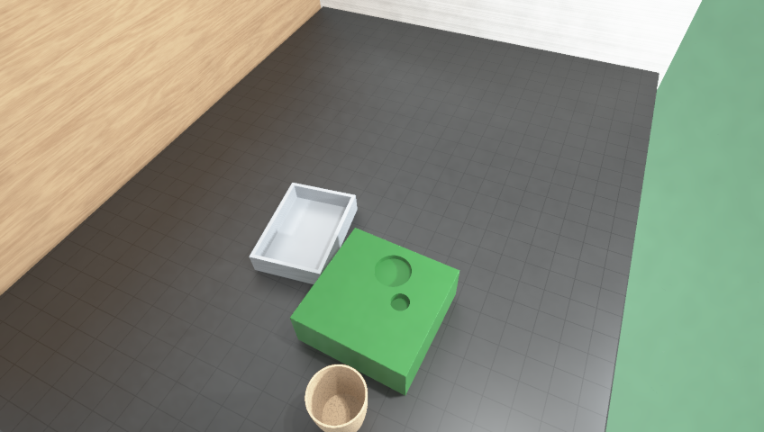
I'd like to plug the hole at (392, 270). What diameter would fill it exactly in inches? 1.9
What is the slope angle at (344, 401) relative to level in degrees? 0
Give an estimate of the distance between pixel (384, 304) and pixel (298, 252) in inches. 7.1
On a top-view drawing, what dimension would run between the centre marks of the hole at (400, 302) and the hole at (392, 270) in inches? 1.8
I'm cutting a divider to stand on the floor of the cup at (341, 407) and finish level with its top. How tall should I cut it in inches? 2.5
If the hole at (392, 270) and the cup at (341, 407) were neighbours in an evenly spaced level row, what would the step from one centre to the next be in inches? 6.6
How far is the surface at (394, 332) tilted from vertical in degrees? 90
